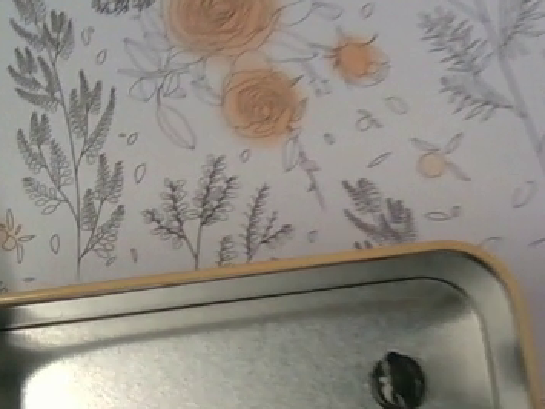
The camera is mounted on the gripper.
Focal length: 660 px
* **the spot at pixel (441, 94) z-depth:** 0.237 meters.
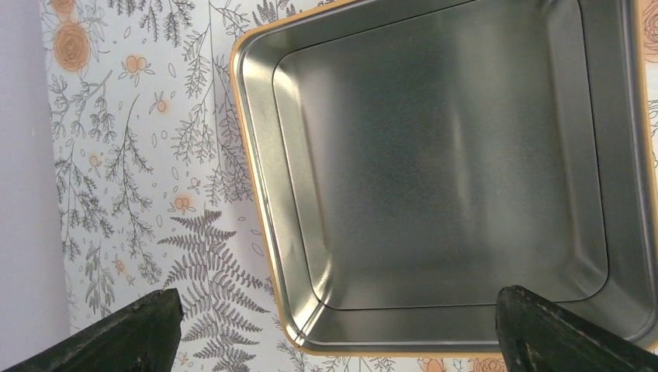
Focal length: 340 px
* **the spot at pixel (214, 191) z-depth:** 0.260 meters.
